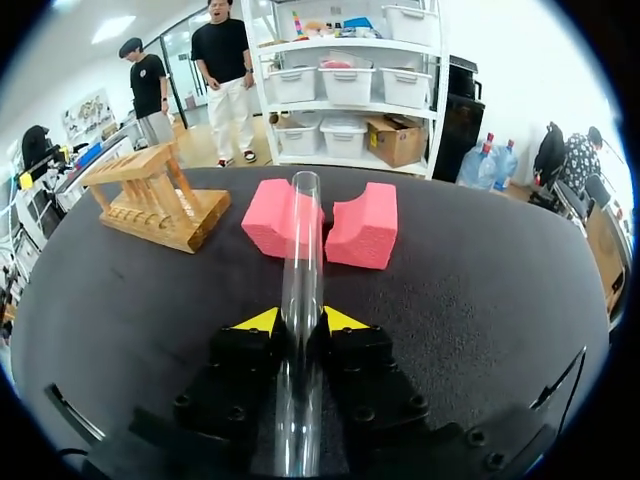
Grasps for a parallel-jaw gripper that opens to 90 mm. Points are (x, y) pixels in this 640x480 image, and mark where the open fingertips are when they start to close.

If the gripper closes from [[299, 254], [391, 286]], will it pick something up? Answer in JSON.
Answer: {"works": false, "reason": "slips"}

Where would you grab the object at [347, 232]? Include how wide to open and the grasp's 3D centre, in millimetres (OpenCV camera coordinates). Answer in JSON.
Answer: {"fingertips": [[315, 229], [404, 240]], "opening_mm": 63, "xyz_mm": [36, 1, 142]}

